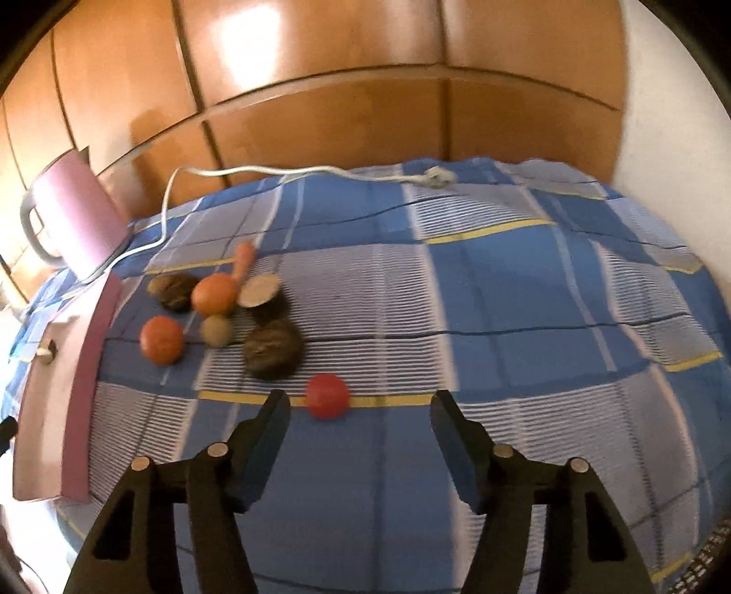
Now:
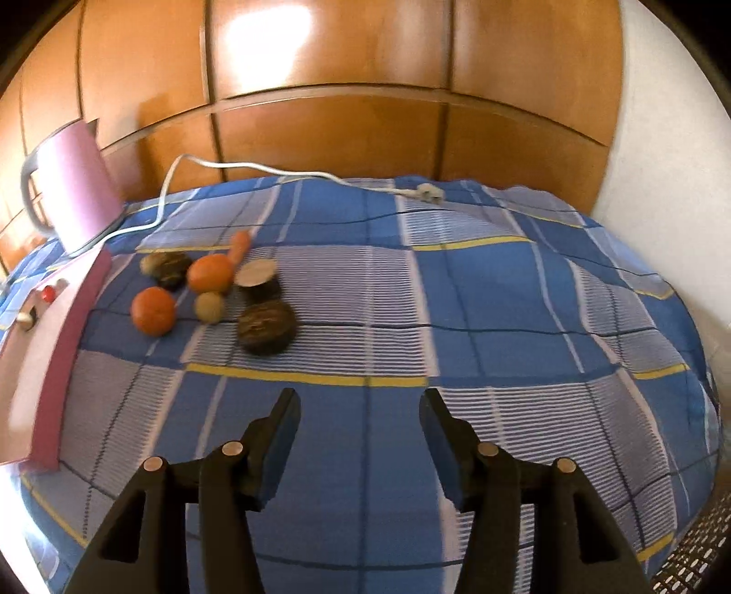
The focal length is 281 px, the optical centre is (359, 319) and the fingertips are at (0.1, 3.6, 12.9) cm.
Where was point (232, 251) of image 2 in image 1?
[237, 265]
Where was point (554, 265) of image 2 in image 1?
[579, 248]
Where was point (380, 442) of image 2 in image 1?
[394, 466]
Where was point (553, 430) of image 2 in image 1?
[579, 442]
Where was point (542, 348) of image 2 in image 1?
[568, 347]
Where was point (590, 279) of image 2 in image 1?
[618, 260]
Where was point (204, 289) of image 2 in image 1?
[209, 312]
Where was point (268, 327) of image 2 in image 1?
[273, 352]
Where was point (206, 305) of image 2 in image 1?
[212, 329]
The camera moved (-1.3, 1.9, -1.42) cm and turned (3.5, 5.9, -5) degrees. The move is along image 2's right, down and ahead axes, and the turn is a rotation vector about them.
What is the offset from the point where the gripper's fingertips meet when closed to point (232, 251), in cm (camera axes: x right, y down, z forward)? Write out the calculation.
Match in image 1: (237, 265)
Lens distortion: too large to triangulate
Depth by eye ~ 24.8 cm
Right of the camera ~ -12.3 cm
Down from the camera ~ -6.5 cm
Offset = (right, down, depth) - fingertips = (-12.3, -6.5, 24.8) - (0.1, 3.6, 12.9) = (-12.4, -10.1, 11.9) cm
Is that point where the fingertips would close? no
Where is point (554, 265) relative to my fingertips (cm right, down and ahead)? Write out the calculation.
Match in image 1: (579, 248)
Lens distortion: significant, but it mostly cancels in the depth
With the camera's turn undone = (579, 248) rotated by (-3.5, -5.9, 5) degrees = (538, 287)
Parallax in y = 287 - 265 = 22 px
Pixels from centre = 287 - 319 = -32 px
Depth = (focal length * move down - pixels from centre * move ahead) / parallax = (281 * 1.9 - (-32) * (-1.42)) / 22 = (533.9 - 45.44) / 22 = 488.46 / 22 = 22.2 cm
Right of the camera ~ 19.0 cm
Down from the camera ~ -5.2 cm
Offset = (right, down, depth) - fingertips = (19.0, -5.2, 22.2) - (0.1, 3.6, 12.9) = (18.9, -8.8, 9.3) cm
Is that point where the fingertips would close? no
